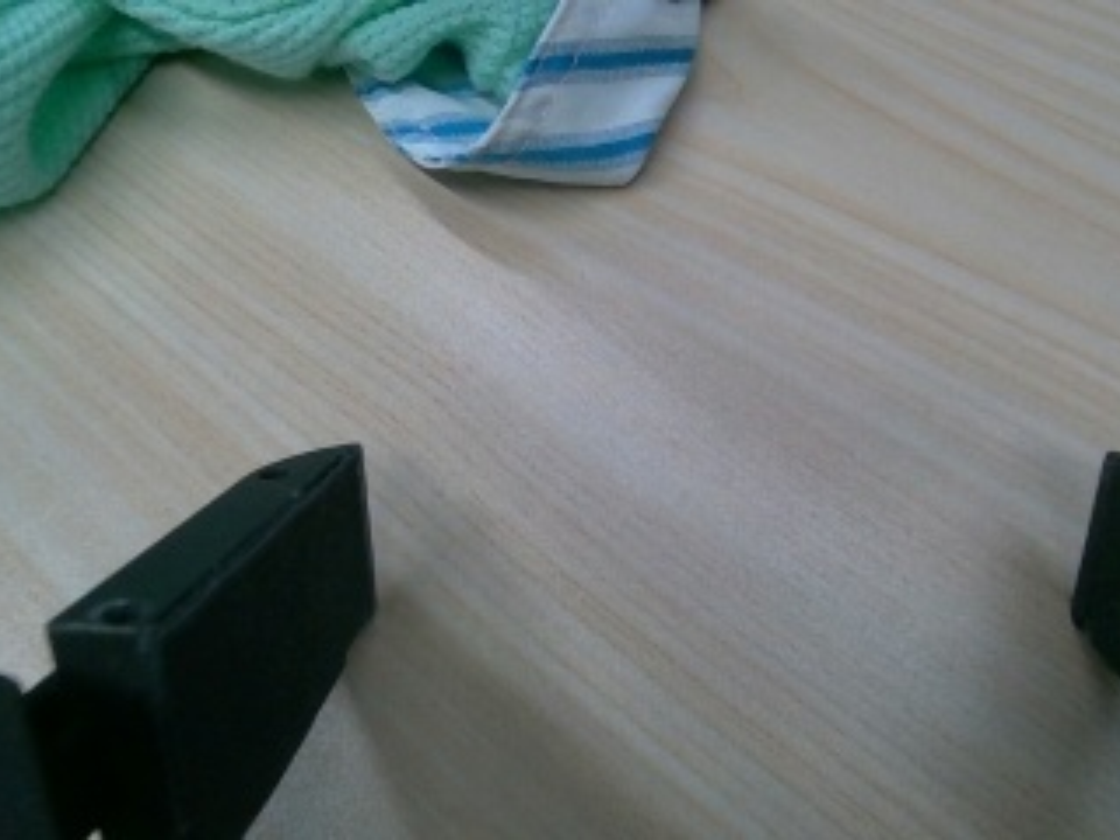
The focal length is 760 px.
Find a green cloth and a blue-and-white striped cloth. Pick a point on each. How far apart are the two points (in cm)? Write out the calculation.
Green cloth: at (22, 64), depth ≈ 11.9 cm
Blue-and-white striped cloth: at (572, 131), depth ≈ 12.6 cm
Offset in the image plane ≈ 8.6 cm
Depth offset = 12.6 - 11.9 = 0.7 cm
Distance = sqrt(offset in the image plane^2 + depth offset^2) = sqrt(8.6^2 + 0.7^2) = 8.6 cm
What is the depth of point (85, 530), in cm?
10.3
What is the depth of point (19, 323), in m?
0.119
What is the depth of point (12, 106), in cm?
11.9
